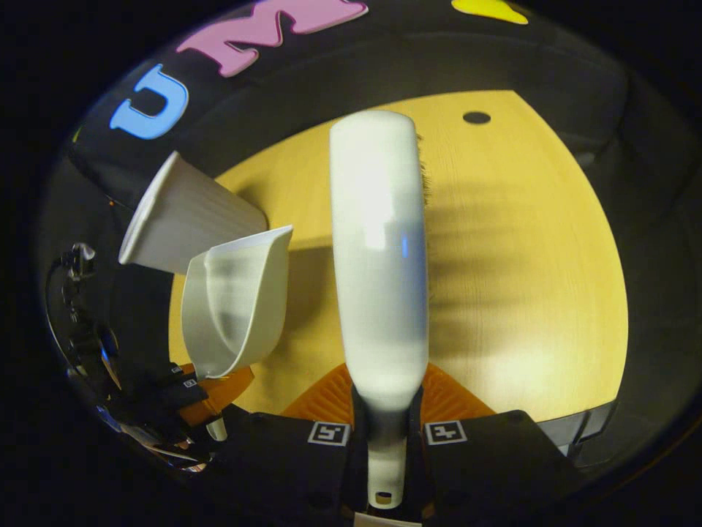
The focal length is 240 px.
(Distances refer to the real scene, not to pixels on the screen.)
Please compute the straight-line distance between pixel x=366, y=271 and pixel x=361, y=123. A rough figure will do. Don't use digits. sixty-five millimetres
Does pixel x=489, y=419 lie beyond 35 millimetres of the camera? yes
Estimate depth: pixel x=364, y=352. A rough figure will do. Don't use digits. eighty-four millimetres
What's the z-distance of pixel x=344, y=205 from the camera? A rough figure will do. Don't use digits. eighty-three millimetres
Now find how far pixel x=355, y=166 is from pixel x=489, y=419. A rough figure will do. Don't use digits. one hundred fourteen millimetres
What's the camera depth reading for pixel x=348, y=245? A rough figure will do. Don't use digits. eighty-three millimetres
